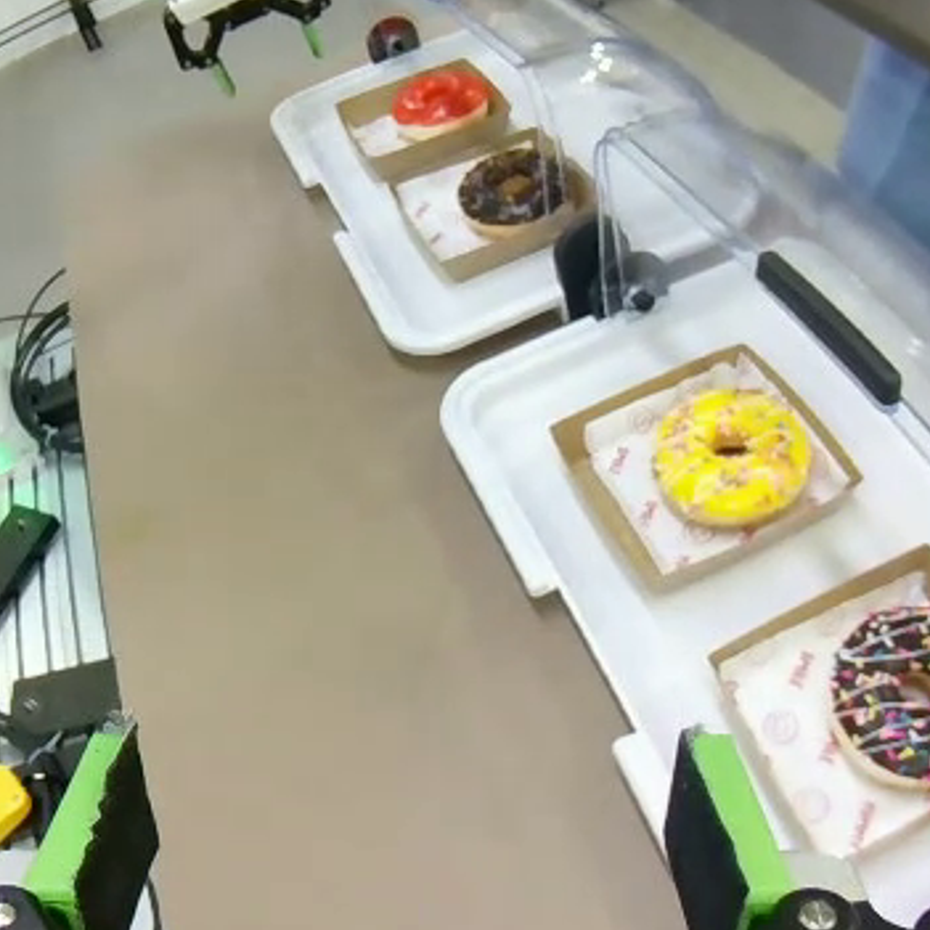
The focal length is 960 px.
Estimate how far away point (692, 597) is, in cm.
50.6
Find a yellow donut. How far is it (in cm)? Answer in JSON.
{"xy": [729, 446], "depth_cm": 53.0}
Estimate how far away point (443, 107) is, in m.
0.845
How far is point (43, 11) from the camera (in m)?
3.761
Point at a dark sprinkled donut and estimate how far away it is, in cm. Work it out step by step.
Location: (517, 186)
Edge pixels: (463, 205), (561, 172)
Apparent size = √((561 − 463)² + (205 − 172)²) = 103 px
Actual size ≈ 8.3 cm
Distance = focal length × actual size ÷ apparent size = 960 × 8.3 ÷ 103 = 77.4 cm
